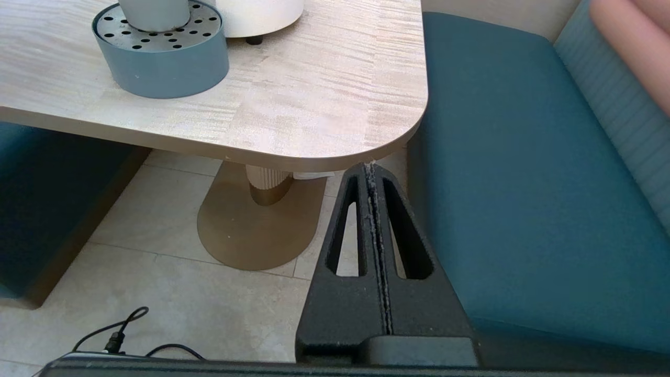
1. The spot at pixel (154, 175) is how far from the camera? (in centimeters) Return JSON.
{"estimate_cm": 117.5}
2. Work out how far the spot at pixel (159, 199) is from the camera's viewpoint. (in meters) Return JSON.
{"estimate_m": 1.119}
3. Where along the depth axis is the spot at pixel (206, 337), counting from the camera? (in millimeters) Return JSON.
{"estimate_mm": 880}
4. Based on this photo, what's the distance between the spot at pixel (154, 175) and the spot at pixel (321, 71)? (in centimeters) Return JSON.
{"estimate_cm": 98.9}
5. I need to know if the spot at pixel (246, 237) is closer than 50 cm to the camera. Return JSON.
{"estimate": false}
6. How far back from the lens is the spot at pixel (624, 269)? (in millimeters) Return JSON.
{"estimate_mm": 654}
